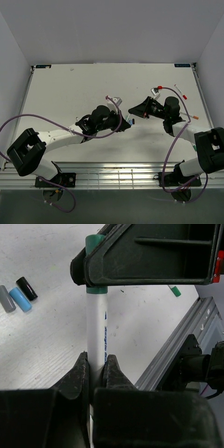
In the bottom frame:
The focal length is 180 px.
**Question:** Now find how far the white pen at 98,327 is from the green cap at 95,242.
**Answer:** About 45 mm.

**Question:** Hey, which is nearer the camera, the point at 182,266 or the point at 152,382?
**Answer:** The point at 182,266.

**Question:** So how far away from us is the white pen at 98,327 in this picture?
**Answer:** About 106 mm.

**Question:** For this image, determine the depth of the green cap at 95,242.
**Answer:** About 95 mm.

**Question:** How far into the scene is the point at 127,314, counting from the camera?
**Answer:** About 356 mm.

**Question:** How much distance separates the camera from the point at 130,326?
**Answer:** About 357 mm.

**Question:** How far back from the lens is the point at 180,346?
**Answer:** About 451 mm.

